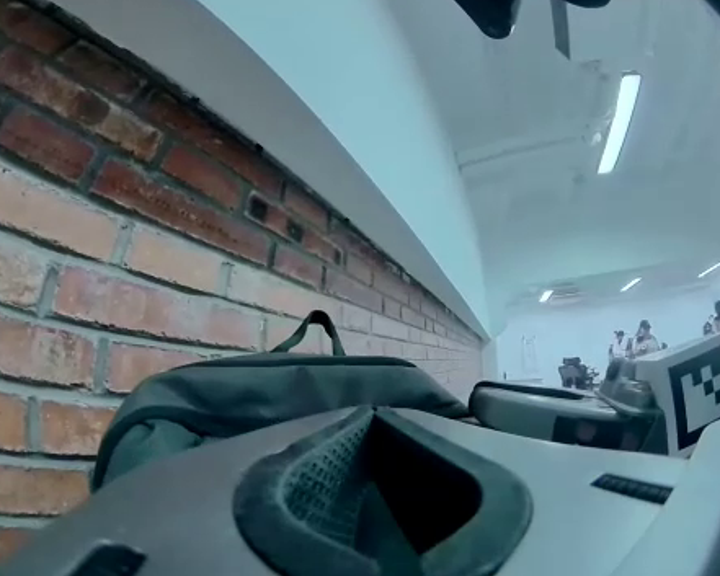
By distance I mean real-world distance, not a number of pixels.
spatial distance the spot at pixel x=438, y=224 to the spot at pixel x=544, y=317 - 4377 millimetres
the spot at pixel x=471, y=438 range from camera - 78 millimetres
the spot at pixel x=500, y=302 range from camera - 2784 millimetres
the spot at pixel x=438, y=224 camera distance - 736 millimetres
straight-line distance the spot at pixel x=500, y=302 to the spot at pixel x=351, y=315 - 2871 millimetres
